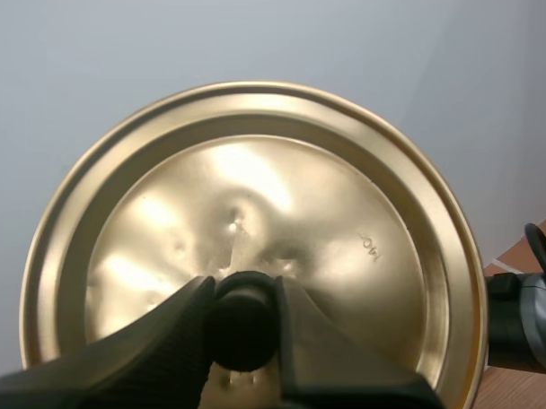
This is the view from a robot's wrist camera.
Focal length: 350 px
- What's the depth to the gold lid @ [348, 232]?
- 14.0 centimetres
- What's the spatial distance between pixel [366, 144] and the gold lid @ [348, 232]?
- 3.6 centimetres
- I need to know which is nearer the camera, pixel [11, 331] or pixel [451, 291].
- pixel [451, 291]
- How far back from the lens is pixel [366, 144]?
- 13.6 centimetres
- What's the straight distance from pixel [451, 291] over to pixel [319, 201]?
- 6.1 centimetres
